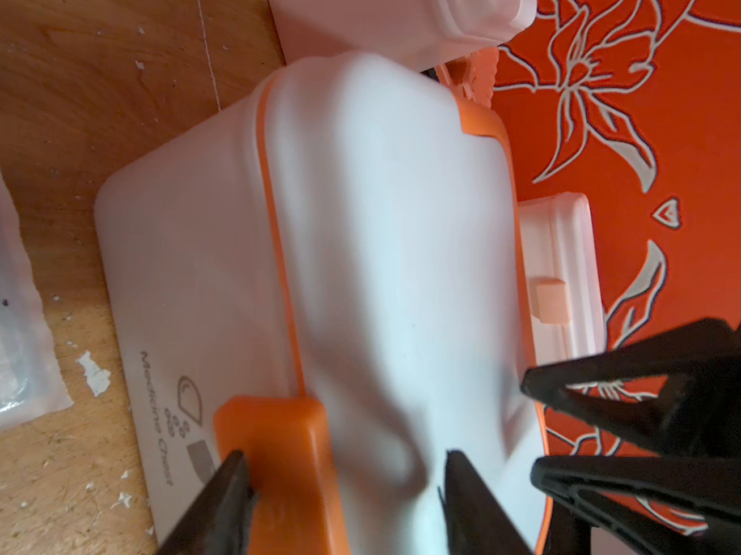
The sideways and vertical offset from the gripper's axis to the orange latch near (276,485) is 1.8 cm left and 0.3 cm down.
